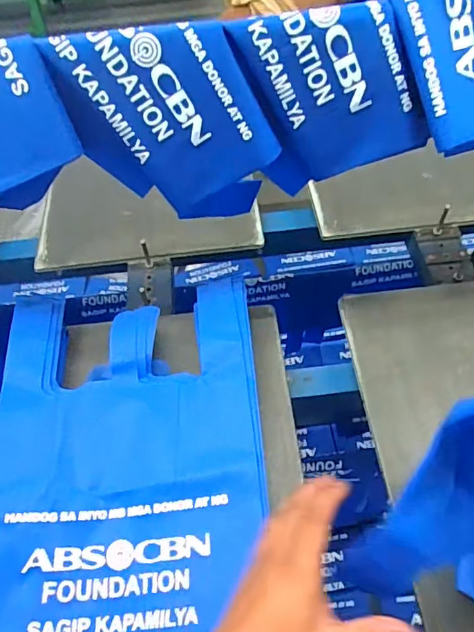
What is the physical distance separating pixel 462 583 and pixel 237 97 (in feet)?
1.891

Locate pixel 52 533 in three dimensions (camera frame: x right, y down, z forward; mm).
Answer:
(-209, 247, 563)

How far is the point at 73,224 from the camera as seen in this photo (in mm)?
907

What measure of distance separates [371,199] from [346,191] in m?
0.049

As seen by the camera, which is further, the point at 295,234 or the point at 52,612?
the point at 295,234

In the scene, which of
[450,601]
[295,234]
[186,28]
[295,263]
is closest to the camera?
[186,28]

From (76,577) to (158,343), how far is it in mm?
329

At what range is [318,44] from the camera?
49.6 centimetres

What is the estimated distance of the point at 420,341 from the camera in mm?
741

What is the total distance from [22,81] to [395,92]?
0.382 m

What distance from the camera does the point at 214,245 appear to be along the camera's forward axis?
2.928 feet

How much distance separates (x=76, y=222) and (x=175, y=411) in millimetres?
454

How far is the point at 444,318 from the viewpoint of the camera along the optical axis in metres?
0.758

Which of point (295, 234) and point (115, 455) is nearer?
point (115, 455)

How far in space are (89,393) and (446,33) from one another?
584mm

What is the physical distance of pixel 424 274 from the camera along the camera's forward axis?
0.845 m

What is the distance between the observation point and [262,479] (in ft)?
1.882

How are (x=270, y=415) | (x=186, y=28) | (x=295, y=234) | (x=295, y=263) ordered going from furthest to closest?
(x=295, y=263), (x=295, y=234), (x=270, y=415), (x=186, y=28)

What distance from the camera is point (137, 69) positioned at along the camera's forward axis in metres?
0.498

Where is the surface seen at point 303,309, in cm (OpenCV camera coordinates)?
(19.3, -1.9, 143.7)

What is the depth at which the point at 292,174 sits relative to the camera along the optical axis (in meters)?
0.611

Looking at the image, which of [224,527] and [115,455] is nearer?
[224,527]

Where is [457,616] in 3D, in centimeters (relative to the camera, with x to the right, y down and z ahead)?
(23.5, 32.0, 52.9)
